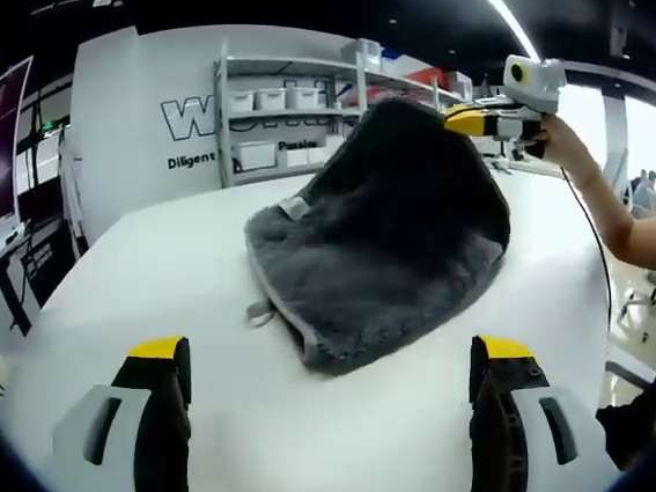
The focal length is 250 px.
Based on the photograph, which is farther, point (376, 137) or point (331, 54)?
point (331, 54)

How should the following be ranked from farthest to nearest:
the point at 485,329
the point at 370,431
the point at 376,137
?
the point at 376,137 > the point at 485,329 > the point at 370,431

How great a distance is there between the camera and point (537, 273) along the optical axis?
22.7cm

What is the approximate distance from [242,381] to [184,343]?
0.071 metres

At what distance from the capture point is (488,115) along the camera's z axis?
201 mm

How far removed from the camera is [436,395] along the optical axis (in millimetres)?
126

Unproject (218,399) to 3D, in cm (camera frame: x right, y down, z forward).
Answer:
(-7.4, 10.5, 13.0)

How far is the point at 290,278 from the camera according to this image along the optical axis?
235 millimetres

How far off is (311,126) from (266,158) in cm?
91.1

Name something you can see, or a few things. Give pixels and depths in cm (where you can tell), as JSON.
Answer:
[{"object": "white table", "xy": [127, 267], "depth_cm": 31.2}, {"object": "dark grey towel", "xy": [381, 244]}]

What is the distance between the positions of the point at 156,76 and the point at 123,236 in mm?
2433

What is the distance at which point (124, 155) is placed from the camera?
171.2 centimetres

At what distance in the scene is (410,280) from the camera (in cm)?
21.7

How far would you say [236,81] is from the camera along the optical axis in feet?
7.055

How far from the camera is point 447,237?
252 mm

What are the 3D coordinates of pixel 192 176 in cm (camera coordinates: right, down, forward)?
(-146.4, -73.1, 228.3)

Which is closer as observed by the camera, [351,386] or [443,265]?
[351,386]

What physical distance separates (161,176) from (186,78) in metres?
1.118
